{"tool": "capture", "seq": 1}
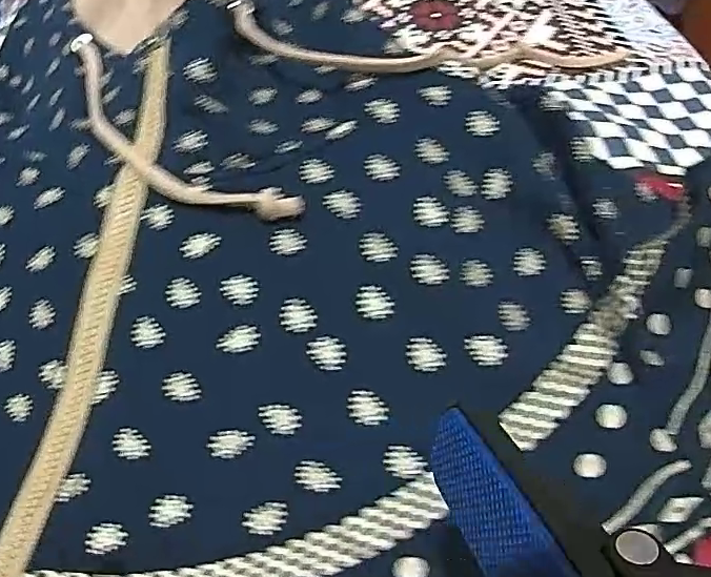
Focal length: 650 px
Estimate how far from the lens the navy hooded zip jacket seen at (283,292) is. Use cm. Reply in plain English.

The distance between the camera and the navy hooded zip jacket seen at (283,292) comes out to 22.3cm.

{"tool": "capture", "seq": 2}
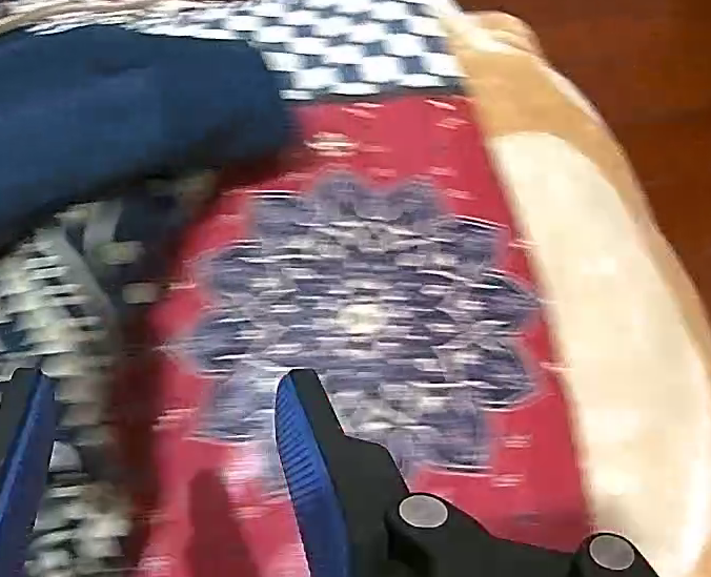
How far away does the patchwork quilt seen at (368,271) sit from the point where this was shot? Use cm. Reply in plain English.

The picture puts the patchwork quilt seen at (368,271) at a depth of 22.2cm.

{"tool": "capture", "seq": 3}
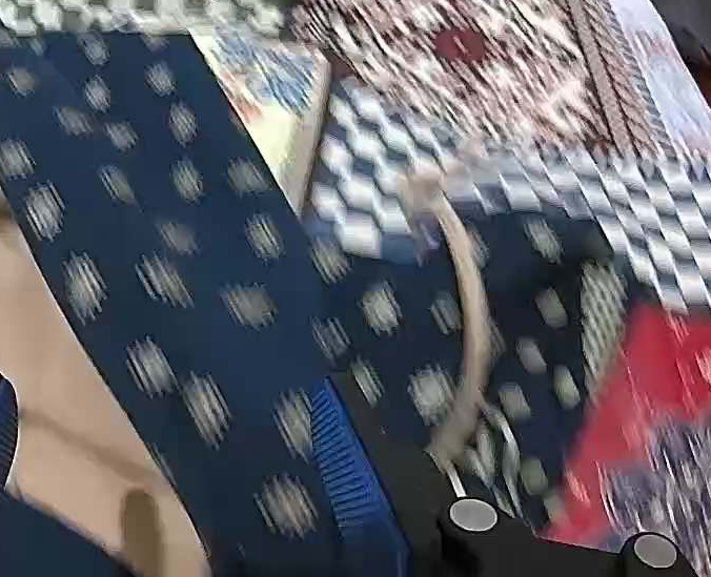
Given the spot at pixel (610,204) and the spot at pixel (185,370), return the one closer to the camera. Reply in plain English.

Between the spot at pixel (610,204) and the spot at pixel (185,370), the one that comes first in depth is the spot at pixel (185,370).

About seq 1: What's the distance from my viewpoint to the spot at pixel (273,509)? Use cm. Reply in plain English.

The camera depth at the spot at pixel (273,509) is 18.7cm.

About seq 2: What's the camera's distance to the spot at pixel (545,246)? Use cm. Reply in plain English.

The camera sees the spot at pixel (545,246) at a depth of 23.7cm.

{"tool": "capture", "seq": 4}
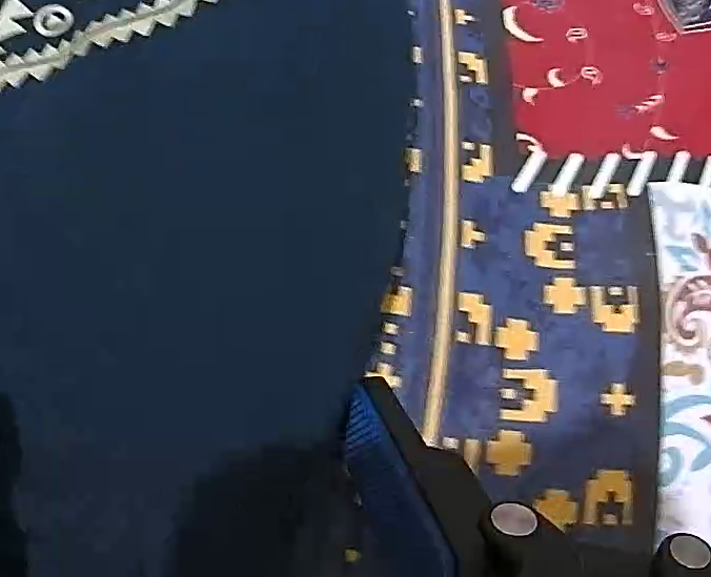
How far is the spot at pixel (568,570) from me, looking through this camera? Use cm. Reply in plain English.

The spot at pixel (568,570) has a depth from the camera of 7.8cm.

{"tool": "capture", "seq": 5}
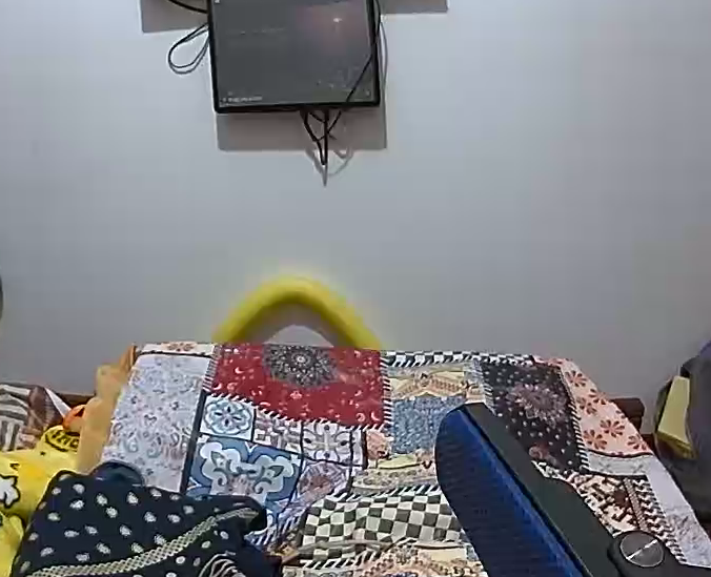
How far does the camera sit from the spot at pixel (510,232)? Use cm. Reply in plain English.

The estimated depth of the spot at pixel (510,232) from the camera is 157.3cm.

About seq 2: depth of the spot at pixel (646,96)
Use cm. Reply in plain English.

The z-distance from the camera to the spot at pixel (646,96) is 99.0cm.

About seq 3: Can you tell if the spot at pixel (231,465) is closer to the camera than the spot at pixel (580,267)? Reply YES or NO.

YES

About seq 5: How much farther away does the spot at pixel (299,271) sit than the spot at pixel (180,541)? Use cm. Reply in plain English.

Relative to the camera, the spot at pixel (299,271) is deeper than the spot at pixel (180,541) by 108.6cm.

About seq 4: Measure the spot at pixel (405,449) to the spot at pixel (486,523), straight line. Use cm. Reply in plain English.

The straight-line distance between the spot at pixel (405,449) and the spot at pixel (486,523) is 2.2cm.

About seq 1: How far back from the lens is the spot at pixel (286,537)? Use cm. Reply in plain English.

In camera coordinates, the spot at pixel (286,537) has a depth of 18.2cm.

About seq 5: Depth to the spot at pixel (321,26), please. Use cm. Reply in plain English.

The distance between the lens and the spot at pixel (321,26) is 140.0cm.

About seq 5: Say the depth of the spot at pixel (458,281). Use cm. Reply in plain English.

The spot at pixel (458,281) lies at roughly 160.7cm from the camera.

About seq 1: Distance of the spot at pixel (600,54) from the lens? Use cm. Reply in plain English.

The distance between the camera and the spot at pixel (600,54) comes out to 35.2cm.

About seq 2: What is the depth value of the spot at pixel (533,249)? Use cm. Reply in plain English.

The distance between the camera and the spot at pixel (533,249) comes out to 23.5cm.

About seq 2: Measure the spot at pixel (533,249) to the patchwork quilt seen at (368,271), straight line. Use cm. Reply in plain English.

The spot at pixel (533,249) and the patchwork quilt seen at (368,271) sit about 6.4cm from each other.

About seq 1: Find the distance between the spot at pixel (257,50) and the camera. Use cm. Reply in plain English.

The picture puts the spot at pixel (257,50) at a depth of 26.8cm.

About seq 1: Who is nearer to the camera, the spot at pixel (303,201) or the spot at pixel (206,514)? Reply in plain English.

The spot at pixel (303,201) and the spot at pixel (206,514) differ in depth, and the closer of them is the spot at pixel (206,514).

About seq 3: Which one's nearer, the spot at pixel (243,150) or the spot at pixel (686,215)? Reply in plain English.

In the comparison between the spot at pixel (243,150) and the spot at pixel (686,215), the closer to the camera is the spot at pixel (243,150).

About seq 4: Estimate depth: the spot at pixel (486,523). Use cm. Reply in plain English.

The camera depth at the spot at pixel (486,523) is 8.5cm.

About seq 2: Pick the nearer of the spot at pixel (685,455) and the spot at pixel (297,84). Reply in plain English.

Of the spot at pixel (685,455) and the spot at pixel (297,84), the shallower in depth is the spot at pixel (685,455).

